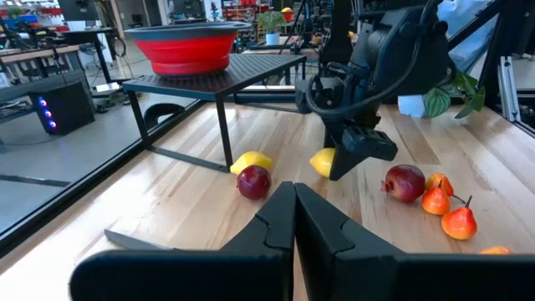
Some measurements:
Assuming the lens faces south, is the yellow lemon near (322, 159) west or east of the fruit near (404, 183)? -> east
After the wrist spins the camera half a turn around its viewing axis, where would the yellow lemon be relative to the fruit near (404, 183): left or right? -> right
